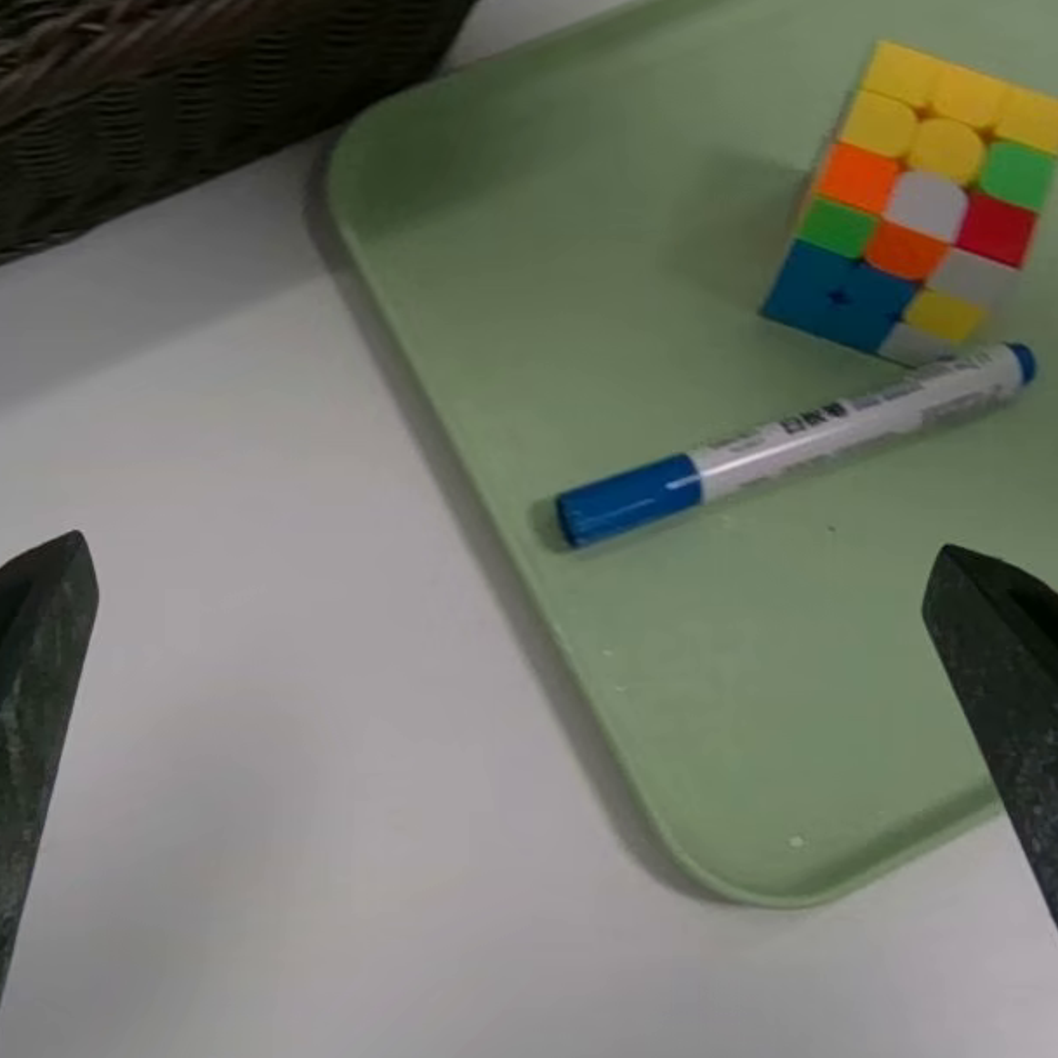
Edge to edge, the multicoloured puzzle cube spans six centimetres.
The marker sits thirty-one centimetres from the camera.
